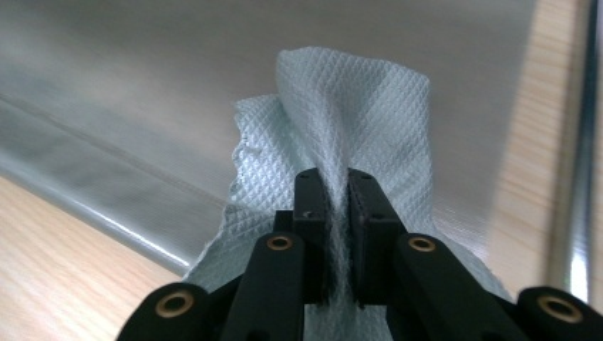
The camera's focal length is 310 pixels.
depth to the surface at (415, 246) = 6.8 cm.
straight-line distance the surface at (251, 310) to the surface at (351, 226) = 4.2 cm.
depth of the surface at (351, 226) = 8.5 cm.
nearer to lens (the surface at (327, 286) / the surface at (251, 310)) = The surface at (251, 310).
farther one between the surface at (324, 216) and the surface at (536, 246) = The surface at (536, 246).
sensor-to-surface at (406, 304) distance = 6.4 cm.
